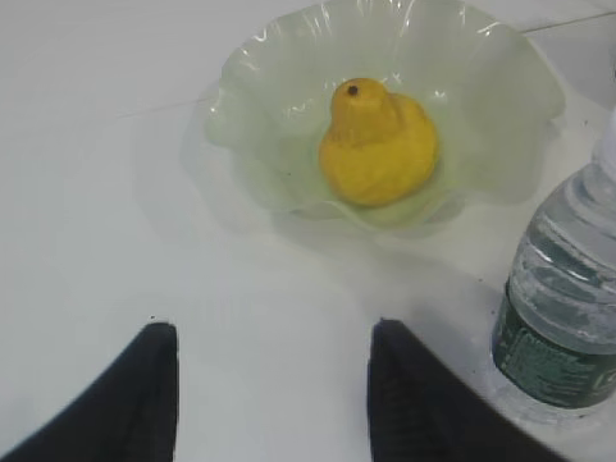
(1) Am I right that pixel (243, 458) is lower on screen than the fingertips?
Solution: Yep
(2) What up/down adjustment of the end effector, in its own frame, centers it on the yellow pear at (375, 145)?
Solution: Down 29 mm
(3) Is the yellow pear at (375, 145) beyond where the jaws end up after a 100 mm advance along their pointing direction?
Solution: Yep
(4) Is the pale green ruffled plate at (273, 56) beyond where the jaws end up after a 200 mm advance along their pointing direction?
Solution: Yep
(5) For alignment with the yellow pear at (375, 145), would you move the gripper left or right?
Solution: Right
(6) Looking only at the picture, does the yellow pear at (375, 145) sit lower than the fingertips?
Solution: Nope
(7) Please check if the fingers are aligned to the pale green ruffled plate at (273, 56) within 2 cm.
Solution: Yep
